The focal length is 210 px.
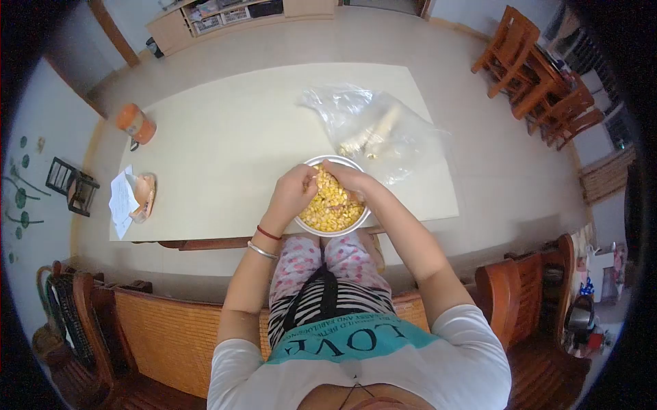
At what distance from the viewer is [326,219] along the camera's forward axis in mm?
434

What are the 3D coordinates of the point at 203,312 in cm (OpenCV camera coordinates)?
(-41.1, 35.1, 58.9)

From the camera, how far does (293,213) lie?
1.219 ft

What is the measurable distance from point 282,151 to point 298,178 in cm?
24.0

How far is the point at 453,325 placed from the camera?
0.687ft

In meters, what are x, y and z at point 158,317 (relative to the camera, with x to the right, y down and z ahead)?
(-0.618, 0.398, 0.542)

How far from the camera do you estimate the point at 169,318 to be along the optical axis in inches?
21.75

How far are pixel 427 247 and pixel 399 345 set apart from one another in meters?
0.18

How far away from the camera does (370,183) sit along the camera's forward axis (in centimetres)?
38.1

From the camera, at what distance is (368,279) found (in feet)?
1.66

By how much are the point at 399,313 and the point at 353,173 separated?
476 millimetres

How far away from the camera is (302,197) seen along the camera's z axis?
1.225 ft

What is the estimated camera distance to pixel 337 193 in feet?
1.41

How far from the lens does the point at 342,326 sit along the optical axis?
0.29 meters

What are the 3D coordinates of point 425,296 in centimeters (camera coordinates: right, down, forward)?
(18.2, 14.6, 31.1)

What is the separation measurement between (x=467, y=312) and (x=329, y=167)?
1.167 feet

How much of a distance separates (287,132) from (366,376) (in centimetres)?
58.9
